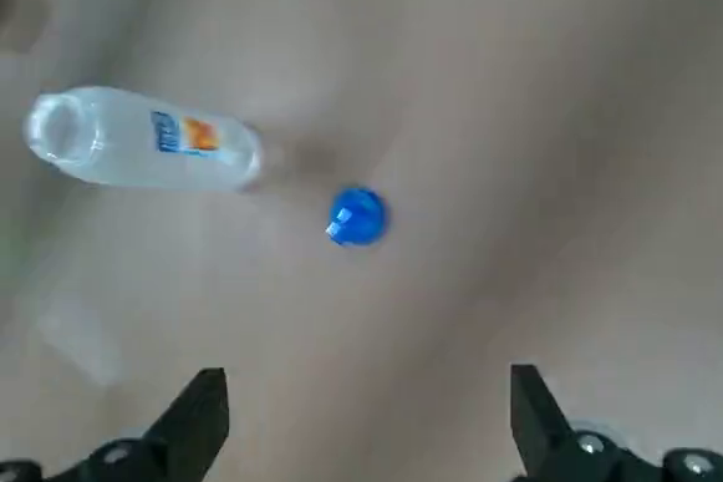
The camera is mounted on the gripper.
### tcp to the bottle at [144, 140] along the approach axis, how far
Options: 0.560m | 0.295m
0.295m

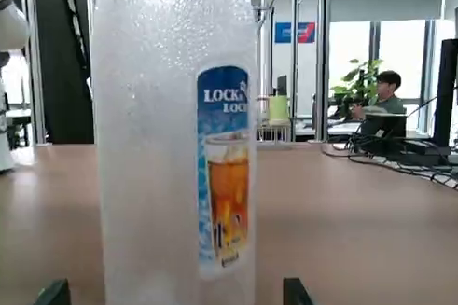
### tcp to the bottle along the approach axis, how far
0.020m

